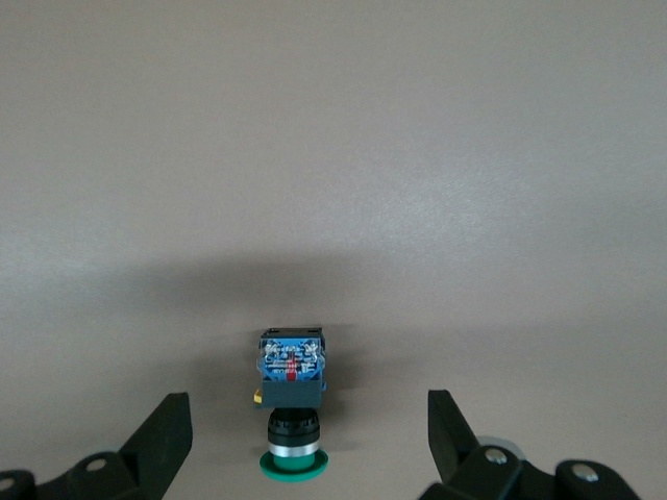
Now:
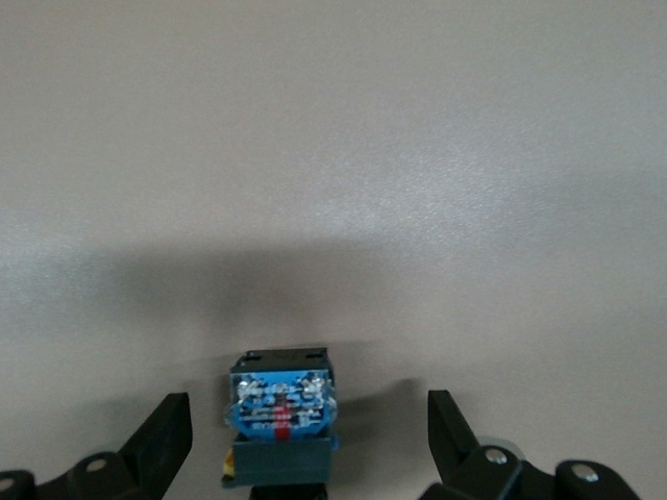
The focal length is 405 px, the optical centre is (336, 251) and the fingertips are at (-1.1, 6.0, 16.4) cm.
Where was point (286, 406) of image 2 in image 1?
[294, 359]
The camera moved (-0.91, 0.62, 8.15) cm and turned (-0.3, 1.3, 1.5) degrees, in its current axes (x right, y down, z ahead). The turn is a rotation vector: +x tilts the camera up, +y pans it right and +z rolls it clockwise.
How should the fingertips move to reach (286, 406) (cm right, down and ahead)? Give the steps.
Same point in image 1: (294, 359)
Lens distortion: small
With the camera's turn undone = (294, 359) rotated by (0.3, -1.3, -1.5) degrees = (288, 358)
Shift in y = 358 - 406 = -48 px
Pixels from centre = 358 - 251 = 107 px
Depth = (focal length × move down - pixels from centre × move ahead) / shift = (405 × 0.62 - 107 × 8.15) / (-48) = (251.1 - 872.05) / (-48) = -620.95 / (-48) = 12.9 cm
Right of the camera = (x - centre x) × depth / focal length = (286 - 336) × 12.9 / 405 = -1.6 cm
Down from the camera = (y - centre y) × depth / focal length = (406 - 251) × 12.9 / 405 = 4.9 cm
Offset = (right, down, depth) - fingertips = (-1.6, 4.9, 12.9) - (-1.1, 6.0, 16.4) = (-0.5, -1.1, -3.5) cm
Would the fingertips close on that exact spot? maybe
